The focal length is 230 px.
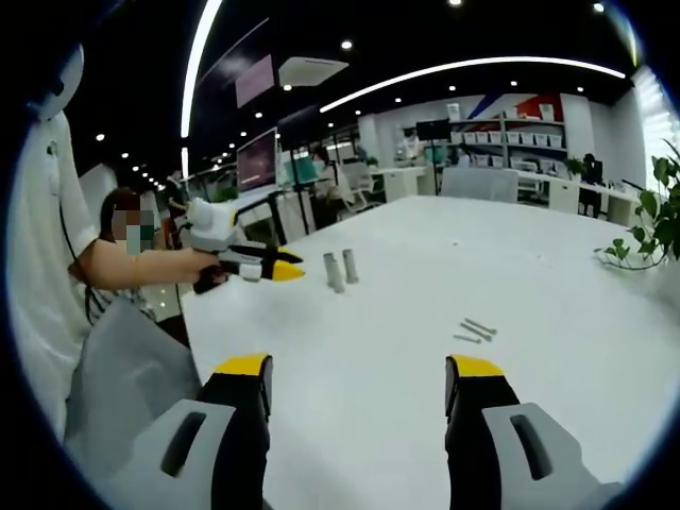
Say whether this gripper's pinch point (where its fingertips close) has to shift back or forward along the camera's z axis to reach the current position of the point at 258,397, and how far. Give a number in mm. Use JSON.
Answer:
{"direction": "back", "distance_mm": 29}

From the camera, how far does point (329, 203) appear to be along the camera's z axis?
2.524 m

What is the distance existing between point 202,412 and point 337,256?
505mm

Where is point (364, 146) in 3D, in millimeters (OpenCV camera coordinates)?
(380, -3166, 5740)

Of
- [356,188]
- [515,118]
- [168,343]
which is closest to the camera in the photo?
[168,343]

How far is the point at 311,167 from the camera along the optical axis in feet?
6.429

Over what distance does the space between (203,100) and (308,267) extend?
13.074 feet

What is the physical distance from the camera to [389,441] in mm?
154

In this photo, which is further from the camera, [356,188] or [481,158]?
[481,158]

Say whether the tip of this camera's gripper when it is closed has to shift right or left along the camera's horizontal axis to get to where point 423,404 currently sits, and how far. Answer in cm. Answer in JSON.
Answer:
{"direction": "right", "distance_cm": 6.9}

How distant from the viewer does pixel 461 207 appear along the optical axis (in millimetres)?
840

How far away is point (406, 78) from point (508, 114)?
7.833ft

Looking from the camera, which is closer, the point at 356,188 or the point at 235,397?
the point at 235,397

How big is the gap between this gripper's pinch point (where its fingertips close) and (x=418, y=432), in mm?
118

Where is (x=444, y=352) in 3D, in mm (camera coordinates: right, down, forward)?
(114, 113, 242)

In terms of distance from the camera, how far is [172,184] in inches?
106.57

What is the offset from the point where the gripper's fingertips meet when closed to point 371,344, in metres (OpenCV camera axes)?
(0.022, 0.050, 0.154)

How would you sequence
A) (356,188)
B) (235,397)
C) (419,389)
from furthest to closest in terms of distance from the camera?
(356,188), (419,389), (235,397)

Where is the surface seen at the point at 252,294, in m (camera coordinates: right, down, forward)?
(-0.215, 0.077, 0.451)

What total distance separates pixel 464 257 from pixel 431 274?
0.105m

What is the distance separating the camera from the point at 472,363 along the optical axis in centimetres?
12.3

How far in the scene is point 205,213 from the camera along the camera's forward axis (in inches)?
10.29

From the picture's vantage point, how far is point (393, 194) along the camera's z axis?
360.2 centimetres

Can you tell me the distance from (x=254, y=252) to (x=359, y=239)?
365 mm

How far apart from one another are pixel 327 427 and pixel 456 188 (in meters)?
1.192

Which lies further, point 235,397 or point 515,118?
point 515,118

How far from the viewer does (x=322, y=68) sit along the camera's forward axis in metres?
2.348
